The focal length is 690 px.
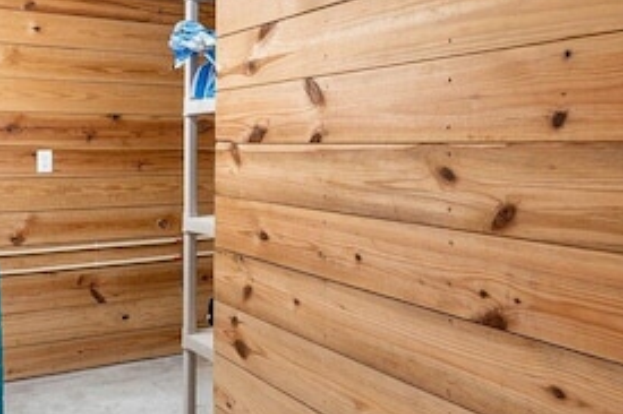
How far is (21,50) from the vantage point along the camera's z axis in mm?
3283

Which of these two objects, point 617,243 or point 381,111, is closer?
point 617,243

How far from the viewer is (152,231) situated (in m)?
3.76

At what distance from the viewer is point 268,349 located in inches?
74.5

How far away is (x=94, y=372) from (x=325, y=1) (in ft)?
8.64

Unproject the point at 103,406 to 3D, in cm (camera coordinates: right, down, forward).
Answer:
(-95, 90, 309)

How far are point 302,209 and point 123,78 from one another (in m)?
2.25

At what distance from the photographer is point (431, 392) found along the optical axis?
54.9 inches

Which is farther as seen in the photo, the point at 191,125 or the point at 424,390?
the point at 191,125

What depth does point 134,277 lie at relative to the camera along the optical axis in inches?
146

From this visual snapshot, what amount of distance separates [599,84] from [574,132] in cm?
8

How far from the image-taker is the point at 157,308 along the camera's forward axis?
3.81 metres

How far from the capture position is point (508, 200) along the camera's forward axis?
1.22 metres

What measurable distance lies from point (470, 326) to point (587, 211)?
1.05ft

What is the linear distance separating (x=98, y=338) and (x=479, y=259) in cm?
281

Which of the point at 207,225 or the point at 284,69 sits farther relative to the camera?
the point at 207,225

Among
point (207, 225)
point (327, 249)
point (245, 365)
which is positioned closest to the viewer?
point (327, 249)

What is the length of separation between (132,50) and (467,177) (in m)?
2.78

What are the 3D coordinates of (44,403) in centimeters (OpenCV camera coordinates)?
(-123, 90, 308)

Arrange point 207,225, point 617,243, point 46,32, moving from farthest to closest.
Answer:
point 46,32, point 207,225, point 617,243

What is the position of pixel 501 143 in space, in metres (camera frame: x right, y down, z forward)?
(0.32, -0.11, 1.23)

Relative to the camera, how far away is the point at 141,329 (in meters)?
3.77

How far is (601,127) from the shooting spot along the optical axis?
1.07 meters
